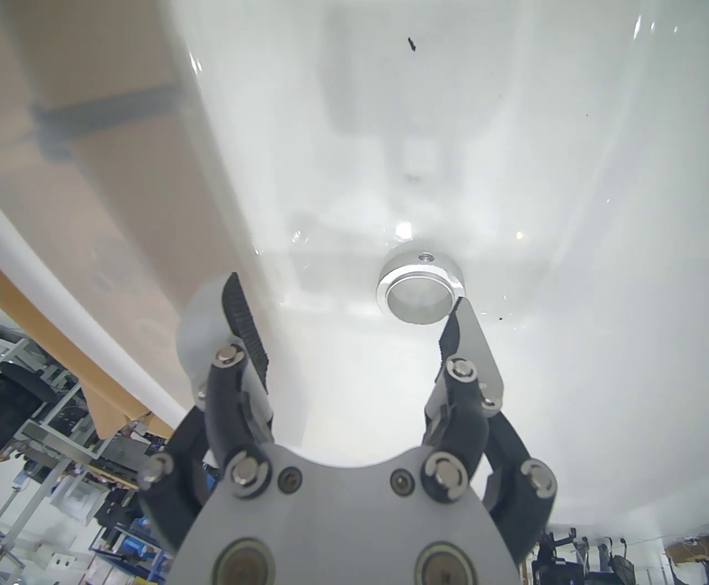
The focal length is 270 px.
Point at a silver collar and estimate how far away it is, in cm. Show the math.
Pixel: (421, 286)
Edges: (401, 321), (439, 250)
Span in the image = √((439 - 401)² + (321 - 250)²) = 81 px
Physical span ≈ 4.7 cm
Distance from the camera = focal length × physical span / span in the image = 270 × 4.7 / 81 = 15.7 cm
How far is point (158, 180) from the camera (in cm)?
10.9
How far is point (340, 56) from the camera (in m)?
0.096
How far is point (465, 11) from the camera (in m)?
0.080
